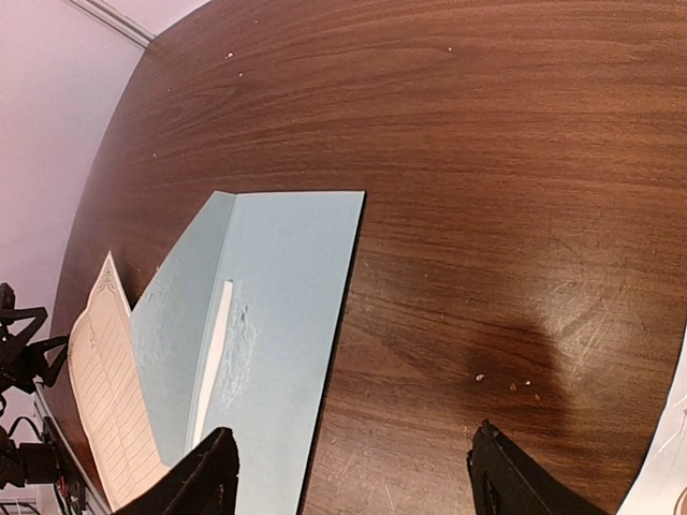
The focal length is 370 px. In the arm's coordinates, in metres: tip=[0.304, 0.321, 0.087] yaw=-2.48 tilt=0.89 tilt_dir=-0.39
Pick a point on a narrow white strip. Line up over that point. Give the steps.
Narrow white strip: at (218, 338)
Spot straight below the gripper: (439, 417)
Offset right in the picture ~ -0.149 m
Offset up in the picture ~ 0.045 m
Picture right, in the arm's axes = (cos(yaw), sin(yaw)) = (cos(-2.48), sin(-2.48)) = (-0.789, -0.614)
Picture up, in the arm's axes = (-sin(yaw), cos(yaw)) = (0.614, -0.789)
Move = offset right * picture right + offset up * picture up = -0.149 * (-0.789, -0.614) + 0.045 * (0.614, -0.789) = (0.145, 0.056) m
New position = tip + move = (0.304, 0.321) + (0.145, 0.056) = (0.449, 0.377) m
Distance to move = sqrt(0.145**2 + 0.056**2) = 0.155 m
Lined up before the move (within 0.02 m)? 0.155 >= 0.02, so no
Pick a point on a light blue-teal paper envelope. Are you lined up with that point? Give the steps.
Light blue-teal paper envelope: at (234, 319)
Spot straight below the gripper: (439, 417)
Offset right in the picture ~ -0.132 m
Offset up in the picture ~ 0.057 m
Picture right, in the arm's axes = (cos(yaw), sin(yaw)) = (cos(-2.48), sin(-2.48)) = (-0.789, -0.614)
Picture up, in the arm's axes = (-sin(yaw), cos(yaw)) = (0.614, -0.789)
Move = offset right * picture right + offset up * picture up = -0.132 * (-0.789, -0.614) + 0.057 * (0.614, -0.789) = (0.139, 0.036) m
New position = tip + move = (0.304, 0.321) + (0.139, 0.036) = (0.443, 0.357) m
Distance to move = sqrt(0.139**2 + 0.036**2) = 0.144 m
Lined up (within 0.02 m)? 0.144 >= 0.02, so no
